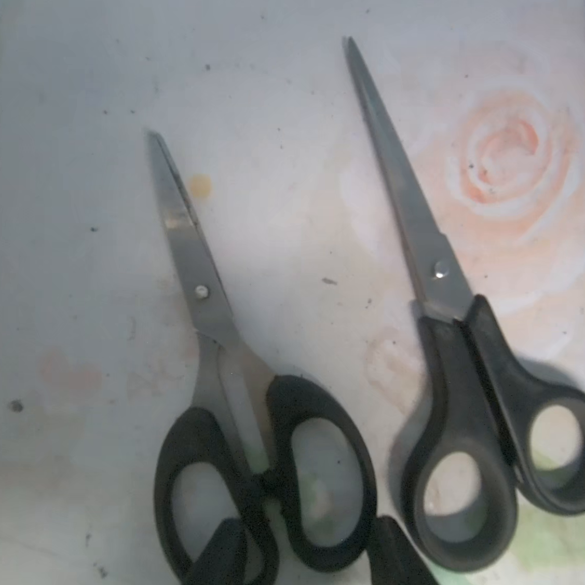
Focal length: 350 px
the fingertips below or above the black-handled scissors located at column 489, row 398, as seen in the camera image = below
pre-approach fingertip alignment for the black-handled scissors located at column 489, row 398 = 5 cm to the right, 3 cm up
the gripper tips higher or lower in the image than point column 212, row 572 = higher
